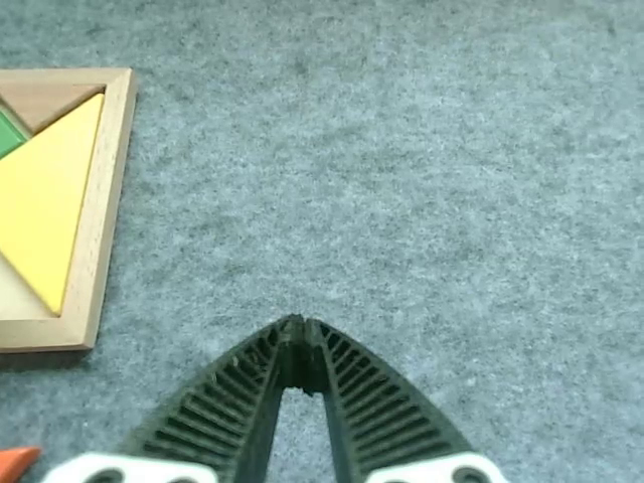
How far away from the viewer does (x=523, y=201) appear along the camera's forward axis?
186mm

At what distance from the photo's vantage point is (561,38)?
224 mm

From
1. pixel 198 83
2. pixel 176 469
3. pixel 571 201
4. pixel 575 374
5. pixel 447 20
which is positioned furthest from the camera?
pixel 447 20

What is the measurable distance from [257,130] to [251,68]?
0.035 metres

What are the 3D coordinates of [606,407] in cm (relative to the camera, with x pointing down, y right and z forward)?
(5.6, 9.3, 15.5)

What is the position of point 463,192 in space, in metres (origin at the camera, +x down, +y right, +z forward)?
(-0.020, 0.054, 0.187)

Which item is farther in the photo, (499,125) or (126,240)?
(499,125)

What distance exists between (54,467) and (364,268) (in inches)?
4.78

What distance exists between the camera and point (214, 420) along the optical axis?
0.283ft

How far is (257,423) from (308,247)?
0.309ft

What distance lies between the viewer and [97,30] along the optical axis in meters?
0.219

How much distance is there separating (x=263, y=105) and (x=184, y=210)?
0.198ft

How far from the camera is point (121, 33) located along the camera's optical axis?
0.219 metres

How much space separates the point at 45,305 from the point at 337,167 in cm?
11.9

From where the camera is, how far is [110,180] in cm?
17.7

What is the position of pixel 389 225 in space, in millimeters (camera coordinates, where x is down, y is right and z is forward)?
(-6, 23, 180)

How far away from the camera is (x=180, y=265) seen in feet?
0.562

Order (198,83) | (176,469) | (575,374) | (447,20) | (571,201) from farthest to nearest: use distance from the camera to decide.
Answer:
(447,20), (198,83), (571,201), (575,374), (176,469)

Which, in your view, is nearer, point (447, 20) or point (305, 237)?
point (305, 237)

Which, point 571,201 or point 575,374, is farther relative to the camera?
point 571,201

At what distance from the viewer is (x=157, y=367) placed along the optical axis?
0.157m

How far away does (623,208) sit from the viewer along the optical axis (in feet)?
0.608

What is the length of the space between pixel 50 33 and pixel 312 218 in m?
0.161
